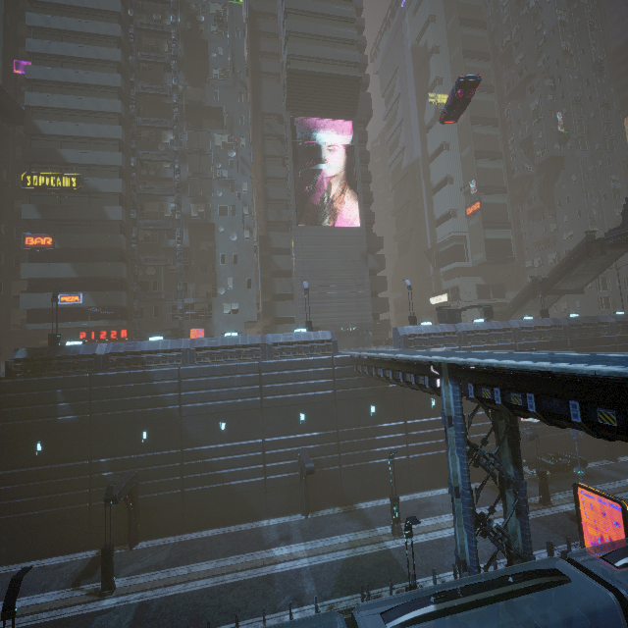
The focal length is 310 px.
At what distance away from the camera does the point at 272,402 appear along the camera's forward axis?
24.7 metres

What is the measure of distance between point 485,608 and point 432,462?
1683 centimetres

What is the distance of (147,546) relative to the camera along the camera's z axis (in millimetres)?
21562

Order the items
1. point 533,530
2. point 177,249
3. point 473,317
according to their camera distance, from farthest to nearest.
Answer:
point 473,317, point 177,249, point 533,530

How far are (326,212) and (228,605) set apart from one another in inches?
2211

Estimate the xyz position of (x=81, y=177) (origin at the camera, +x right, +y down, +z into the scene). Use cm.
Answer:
(-2383, -1406, 3225)

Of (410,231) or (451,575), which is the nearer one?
(451,575)

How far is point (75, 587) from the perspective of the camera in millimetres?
18125

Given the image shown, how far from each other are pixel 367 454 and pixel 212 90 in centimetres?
4517

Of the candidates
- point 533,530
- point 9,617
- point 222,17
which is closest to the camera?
point 9,617

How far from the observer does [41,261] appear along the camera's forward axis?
1234 inches

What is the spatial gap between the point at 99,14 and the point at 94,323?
3449 centimetres

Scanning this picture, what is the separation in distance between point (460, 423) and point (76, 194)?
40.2 metres

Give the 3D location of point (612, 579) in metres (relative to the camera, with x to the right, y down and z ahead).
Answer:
(10.75, 9.55, 11.30)

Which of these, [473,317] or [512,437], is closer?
[512,437]

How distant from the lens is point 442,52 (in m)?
55.7

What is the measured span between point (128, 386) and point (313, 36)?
1729 inches

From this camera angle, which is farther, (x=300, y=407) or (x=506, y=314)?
(x=506, y=314)

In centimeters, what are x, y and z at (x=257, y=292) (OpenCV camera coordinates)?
(-1058, -396, 5891)

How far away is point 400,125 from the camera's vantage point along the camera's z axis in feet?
225

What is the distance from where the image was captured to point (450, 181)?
176ft

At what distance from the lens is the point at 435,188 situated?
187 ft

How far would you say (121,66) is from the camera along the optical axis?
35.1 m
